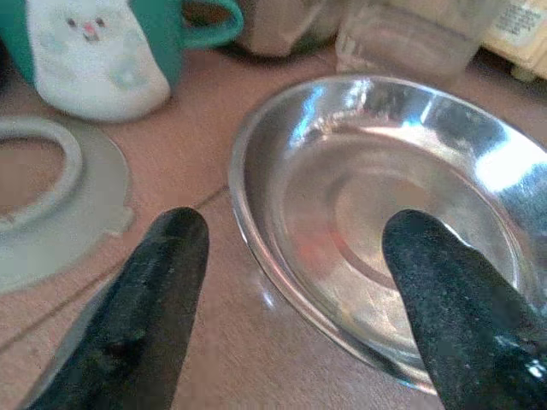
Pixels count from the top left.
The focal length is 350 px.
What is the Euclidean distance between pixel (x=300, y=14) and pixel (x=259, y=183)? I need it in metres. Around 0.112 m, point to point.
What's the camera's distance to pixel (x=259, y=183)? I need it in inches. Roughly 6.7 in from the viewpoint.
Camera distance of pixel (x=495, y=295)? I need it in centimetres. Its depth is about 6.3 cm.
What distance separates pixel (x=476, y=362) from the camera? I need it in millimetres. I'd estimate 61 mm.
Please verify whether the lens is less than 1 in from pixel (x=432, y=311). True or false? false
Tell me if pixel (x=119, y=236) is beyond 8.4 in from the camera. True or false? false
